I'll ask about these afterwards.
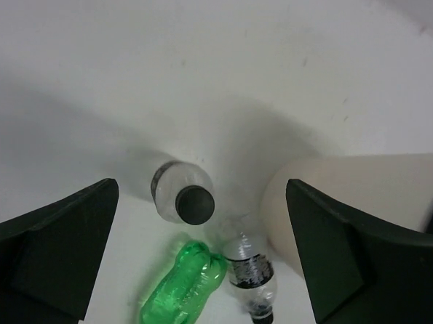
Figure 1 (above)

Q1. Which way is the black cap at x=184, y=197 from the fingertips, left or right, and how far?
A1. left by 1.6 centimetres

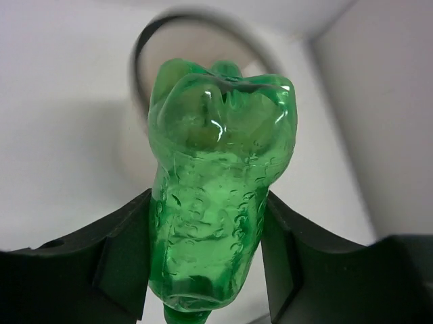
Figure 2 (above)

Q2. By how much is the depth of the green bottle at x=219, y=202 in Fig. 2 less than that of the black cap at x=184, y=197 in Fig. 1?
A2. 13.1 centimetres

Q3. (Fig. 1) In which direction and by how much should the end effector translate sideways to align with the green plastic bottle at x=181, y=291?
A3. left by 2.9 centimetres

